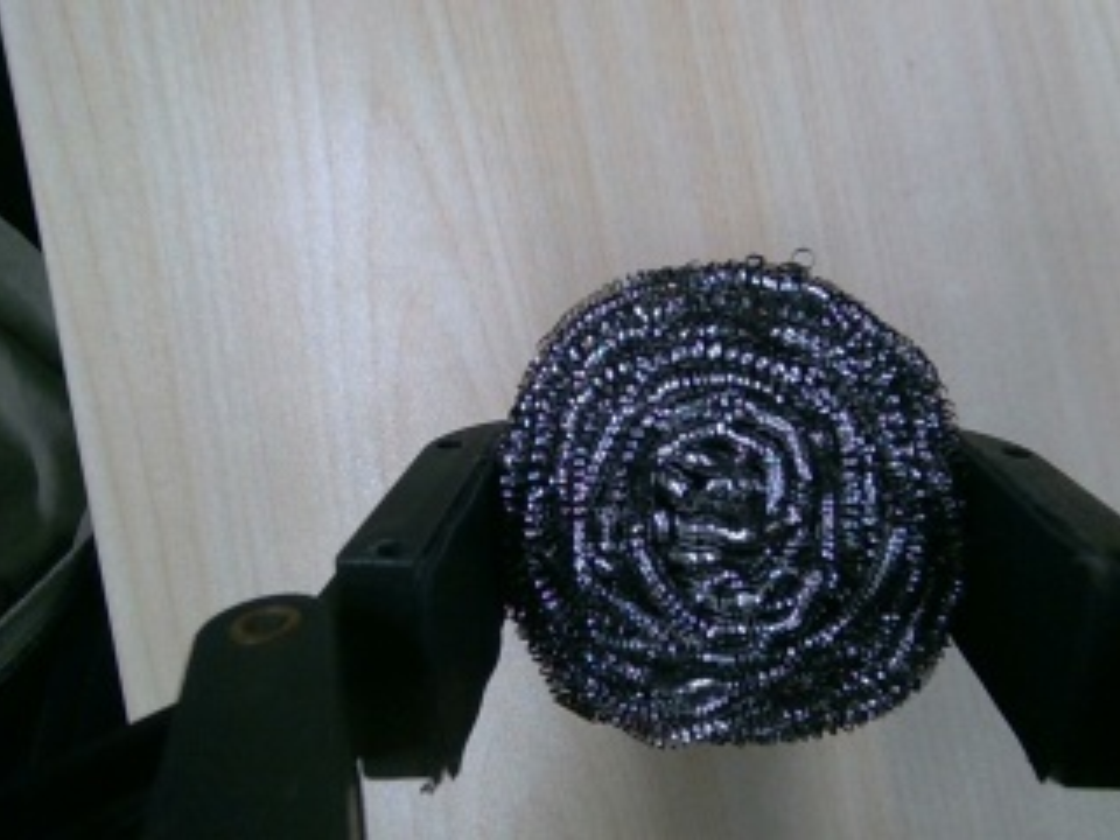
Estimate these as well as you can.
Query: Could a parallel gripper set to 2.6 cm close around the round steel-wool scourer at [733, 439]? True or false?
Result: false
